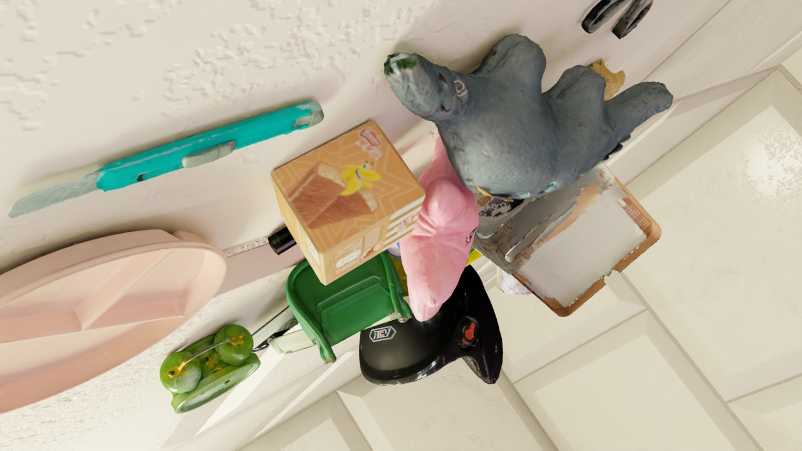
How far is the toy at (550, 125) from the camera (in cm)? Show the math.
Opposite edges: (384, 64), (672, 102)
Real size ≈ 25.7 cm
Size in pixels = √((672 - 384)² + (102 - 64)²) = 290 px
Focal length ≈ 570 px
Depth = focal length × real size / size in pixels = 570 × 25.7 / 290 = 50.5 cm
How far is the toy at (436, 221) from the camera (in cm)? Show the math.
Opposite edges: (440, 139), (421, 321)
Real size ≈ 18.2 cm
Size in pixels = √((440 - 421)² + (321 - 139)²) = 183 px
Depth = focal length × real size / size in pixels = 570 × 18.2 / 183 = 56.7 cm
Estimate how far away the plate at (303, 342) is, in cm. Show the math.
Opposite edges: (275, 350), (394, 312)
Real size ≈ 17.8 cm
Size in pixels = √((394 - 275)² + (350 - 312)²) = 125 px
Depth = focal length × real size / size in pixels = 570 × 17.8 / 125 = 81.2 cm
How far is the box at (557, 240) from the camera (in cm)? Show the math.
Opposite edges: (504, 271), (616, 177)
Real size ≈ 18.3 cm
Size in pixels = √((616 - 504)² + (271 - 177)²) = 146 px
Depth = focal length × real size / size in pixels = 570 × 18.3 / 146 = 71.4 cm
